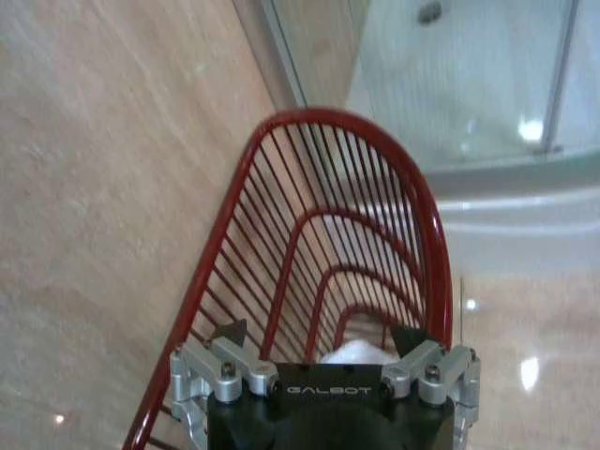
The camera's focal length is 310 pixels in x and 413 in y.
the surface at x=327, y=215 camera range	425 mm
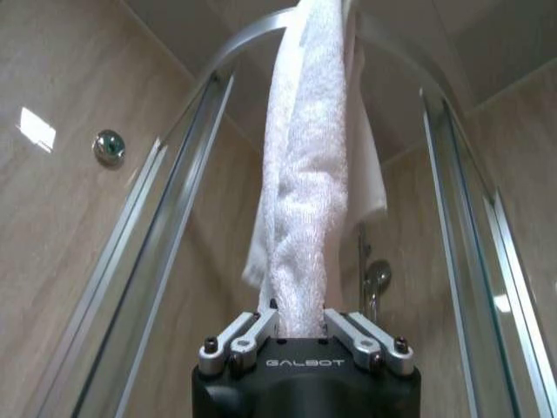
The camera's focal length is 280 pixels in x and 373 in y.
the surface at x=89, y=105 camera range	934 mm
